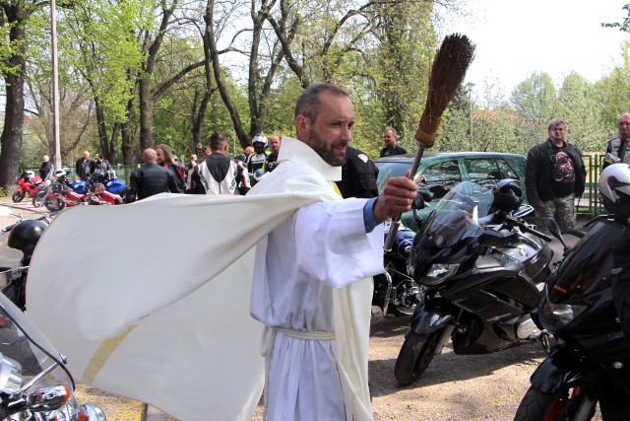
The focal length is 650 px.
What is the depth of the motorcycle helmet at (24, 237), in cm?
503.5
